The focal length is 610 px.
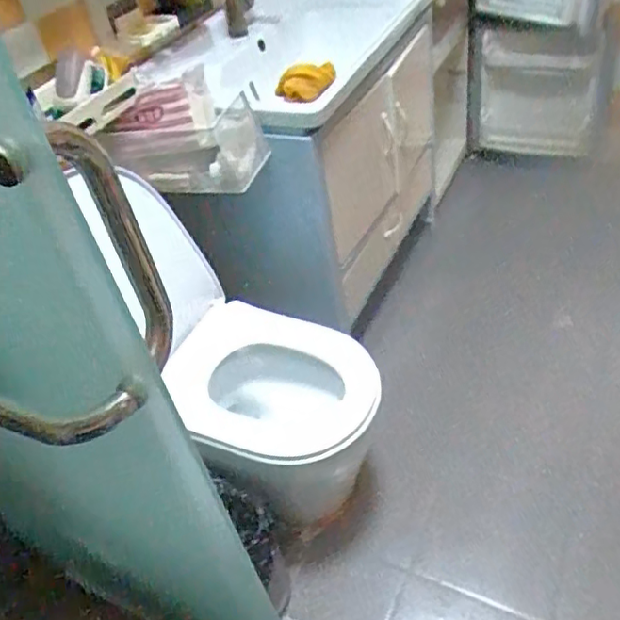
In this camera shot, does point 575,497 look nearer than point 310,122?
No

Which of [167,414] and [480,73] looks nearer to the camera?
[167,414]

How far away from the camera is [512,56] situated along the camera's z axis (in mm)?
2206

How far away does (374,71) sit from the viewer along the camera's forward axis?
145.9 centimetres

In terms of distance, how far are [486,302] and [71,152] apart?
5.926 ft

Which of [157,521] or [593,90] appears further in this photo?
[593,90]

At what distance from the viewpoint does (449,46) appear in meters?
2.147

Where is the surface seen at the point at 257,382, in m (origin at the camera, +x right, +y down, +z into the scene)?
(-0.120, 0.166, 1.393)

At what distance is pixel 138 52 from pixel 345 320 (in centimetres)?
84.3

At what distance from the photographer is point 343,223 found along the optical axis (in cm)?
162.1

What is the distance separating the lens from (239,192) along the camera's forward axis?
132.4 cm

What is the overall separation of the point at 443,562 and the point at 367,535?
17.5 cm

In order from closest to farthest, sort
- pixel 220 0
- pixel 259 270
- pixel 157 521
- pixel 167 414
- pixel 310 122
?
pixel 167 414 < pixel 157 521 < pixel 310 122 < pixel 259 270 < pixel 220 0

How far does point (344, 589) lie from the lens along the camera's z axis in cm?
132.5

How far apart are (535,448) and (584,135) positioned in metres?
1.289

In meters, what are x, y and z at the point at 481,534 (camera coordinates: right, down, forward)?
(0.392, 0.512, 1.381)

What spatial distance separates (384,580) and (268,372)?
0.525 m

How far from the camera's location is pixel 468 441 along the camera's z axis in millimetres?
1535

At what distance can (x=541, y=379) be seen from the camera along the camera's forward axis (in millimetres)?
1728

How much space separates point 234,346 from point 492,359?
2.669 feet

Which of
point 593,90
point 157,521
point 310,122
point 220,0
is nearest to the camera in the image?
point 157,521

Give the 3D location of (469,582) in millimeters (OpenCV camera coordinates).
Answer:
(343, 585, 1301)

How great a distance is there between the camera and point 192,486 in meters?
0.661
